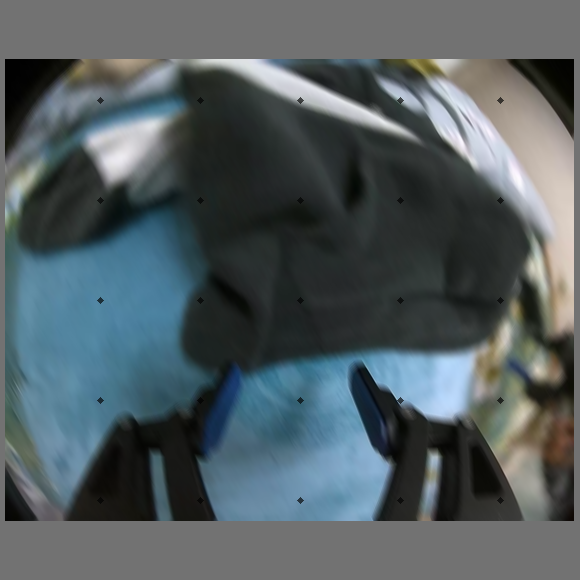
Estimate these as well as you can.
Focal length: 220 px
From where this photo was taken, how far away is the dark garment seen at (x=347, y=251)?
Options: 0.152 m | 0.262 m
0.152 m
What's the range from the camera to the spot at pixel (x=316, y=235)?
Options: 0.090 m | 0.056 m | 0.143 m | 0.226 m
0.143 m
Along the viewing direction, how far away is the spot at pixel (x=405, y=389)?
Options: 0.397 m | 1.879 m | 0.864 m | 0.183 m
0.183 m
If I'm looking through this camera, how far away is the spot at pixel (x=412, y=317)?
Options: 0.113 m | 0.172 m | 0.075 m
0.172 m
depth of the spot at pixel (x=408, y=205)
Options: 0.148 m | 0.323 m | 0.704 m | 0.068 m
0.148 m
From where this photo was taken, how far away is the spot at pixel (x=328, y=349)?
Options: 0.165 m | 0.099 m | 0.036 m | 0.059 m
0.165 m
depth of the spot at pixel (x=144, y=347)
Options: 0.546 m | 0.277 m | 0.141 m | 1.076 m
0.141 m
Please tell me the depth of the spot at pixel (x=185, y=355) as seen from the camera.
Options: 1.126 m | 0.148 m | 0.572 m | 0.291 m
0.148 m
